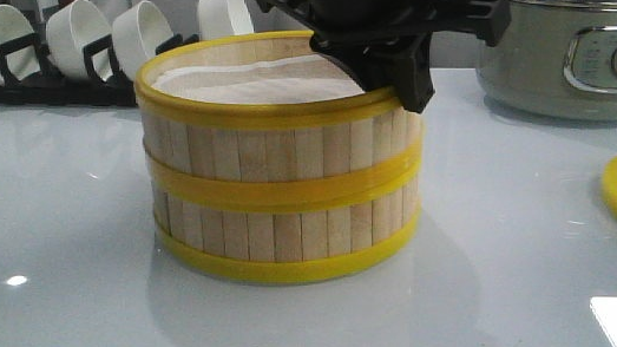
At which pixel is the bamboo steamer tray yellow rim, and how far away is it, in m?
(273, 117), 0.351 m
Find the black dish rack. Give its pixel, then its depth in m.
(24, 70), 0.852 m
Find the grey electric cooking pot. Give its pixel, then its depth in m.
(591, 40), 0.628 m
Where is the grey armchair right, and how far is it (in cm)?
(450, 50), 108.2 cm
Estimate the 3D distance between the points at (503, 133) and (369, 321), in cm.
39.4
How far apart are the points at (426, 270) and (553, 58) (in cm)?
36.1
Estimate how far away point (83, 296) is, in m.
0.394
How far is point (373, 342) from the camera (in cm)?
35.2
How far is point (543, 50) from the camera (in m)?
0.660
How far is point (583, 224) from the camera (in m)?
0.479
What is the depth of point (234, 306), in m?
0.384
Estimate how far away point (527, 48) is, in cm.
67.2
